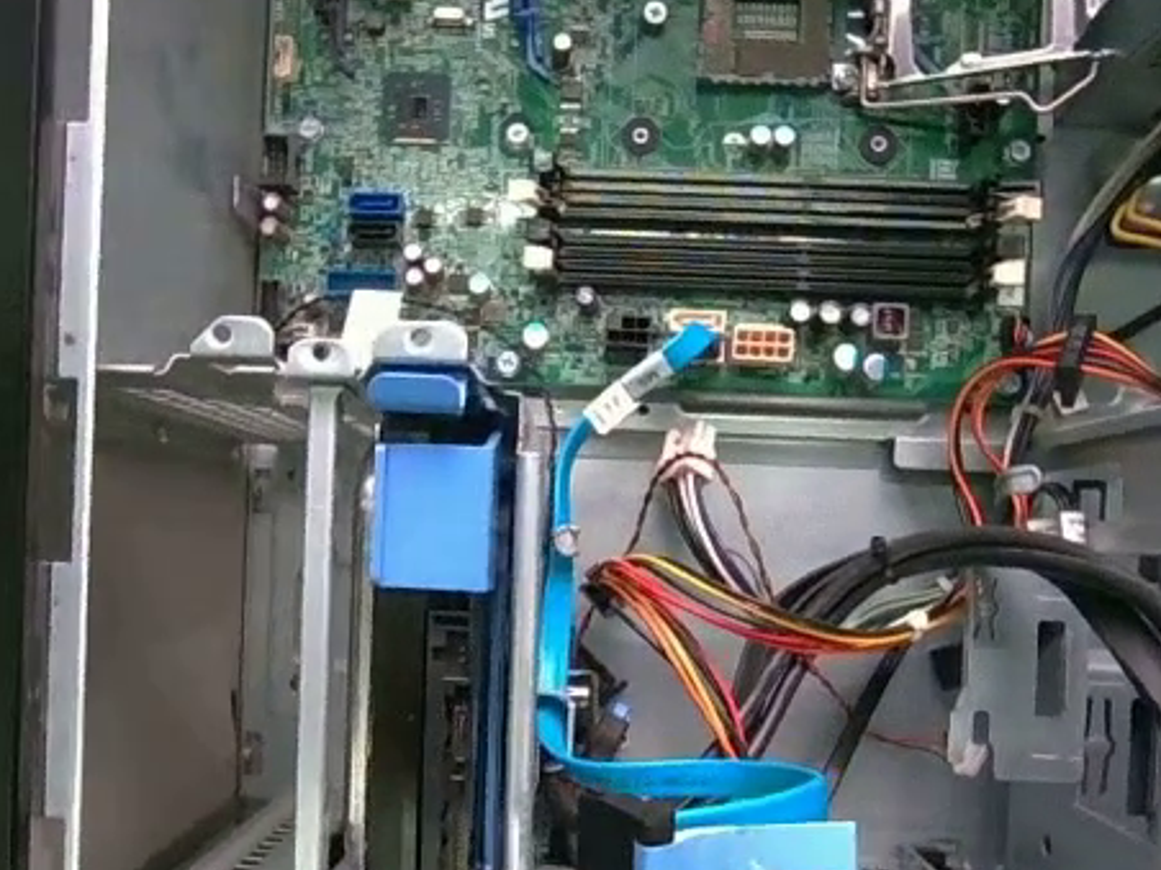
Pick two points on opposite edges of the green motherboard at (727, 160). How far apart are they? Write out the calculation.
Physical size ≈ 23.9 cm
Edges: (268, 160), (1033, 160)
Size in pixels = 1033 − 268 = 765 px
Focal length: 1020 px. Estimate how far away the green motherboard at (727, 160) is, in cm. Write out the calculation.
Depth = focal length × physical size / size in pixels = 1020 × 23.9 / 765 = 31.9 cm
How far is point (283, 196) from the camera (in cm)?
31.8
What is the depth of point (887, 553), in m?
0.276
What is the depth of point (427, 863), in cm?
18.7
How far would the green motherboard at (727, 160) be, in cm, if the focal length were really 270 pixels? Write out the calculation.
Depth = focal length × physical size / size in pixels = 270 × 23.9 / 765 = 8.4 cm
